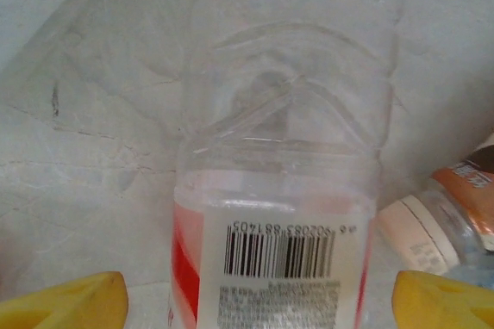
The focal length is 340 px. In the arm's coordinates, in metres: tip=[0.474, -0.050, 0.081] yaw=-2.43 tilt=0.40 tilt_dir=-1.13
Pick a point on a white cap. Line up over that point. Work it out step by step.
White cap: at (409, 225)
Spot straight below the gripper: (260, 290)
Error right in the image ≈ 0.060 m
Error up in the image ≈ 0.009 m
Image right, in the arm's axes = (cos(yaw), sin(yaw)) = (cos(-2.43), sin(-2.43)) = (-0.757, -0.653)
Image up, in the arm's axes = (-sin(yaw), cos(yaw)) = (0.653, -0.757)
Move = error right × image right + error up × image up = 0.060 × (-0.757, -0.653) + 0.009 × (0.653, -0.757) = (-0.040, -0.046) m
Goal = tip + move = (0.474, -0.050) + (-0.040, -0.046) = (0.434, -0.096) m
Distance to move = √((-0.040)² + (-0.046)²) = 0.061 m
Lined up to begin with (within 0.02 m)? 0.061 ≥ 0.02, so no
